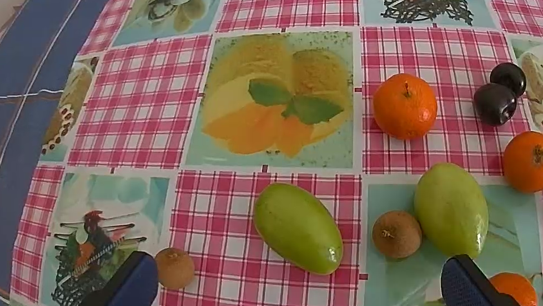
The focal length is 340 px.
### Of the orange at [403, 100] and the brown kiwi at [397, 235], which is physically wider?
The orange.

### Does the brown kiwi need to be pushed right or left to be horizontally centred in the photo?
Left.

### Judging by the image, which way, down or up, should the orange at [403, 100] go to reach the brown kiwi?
Down.

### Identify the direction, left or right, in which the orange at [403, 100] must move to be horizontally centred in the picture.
Left.

